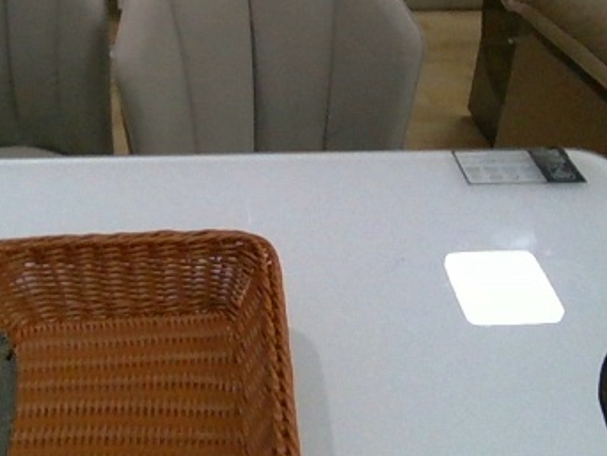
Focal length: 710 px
line length the spot at pixel (134, 36) to the chairs at (268, 34) (cm): 20.8
the chairs at (268, 34) z-depth (cm): 105.7
the spot at pixel (13, 15) vs the spot at pixel (398, 382) closest: spot at pixel (398, 382)
the spot at pixel (149, 346) camera depth (cm): 53.0
distance between the spot at pixel (391, 139) and the spot at pixel (149, 346) (cm): 65.6
greater camera distance (the spot at pixel (4, 261), the spot at pixel (134, 36)): spot at pixel (134, 36)
dist the spot at pixel (137, 130) to the spot at pixel (398, 382) (cm): 60.6
direct distance the spot at pixel (13, 15)–the spot at pixel (4, 261) (cm): 76.8
